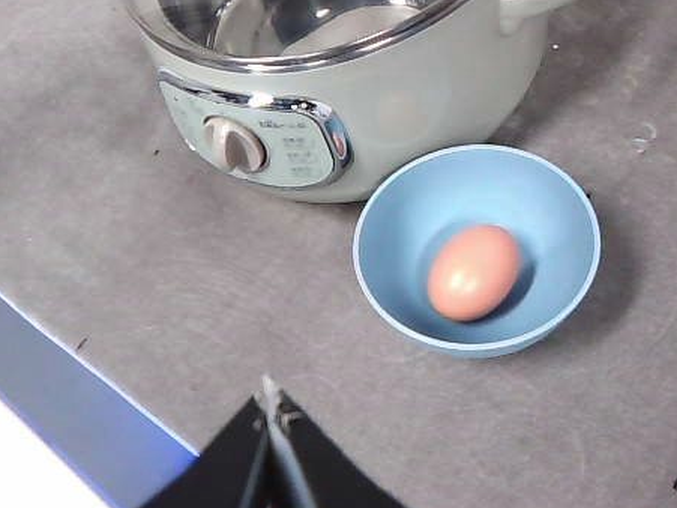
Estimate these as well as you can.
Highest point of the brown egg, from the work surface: 4.1 centimeters
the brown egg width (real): 4.2 centimeters
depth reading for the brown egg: 35.6 centimeters
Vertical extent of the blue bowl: 6.1 centimeters
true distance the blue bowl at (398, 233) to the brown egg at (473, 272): 5.4 centimeters
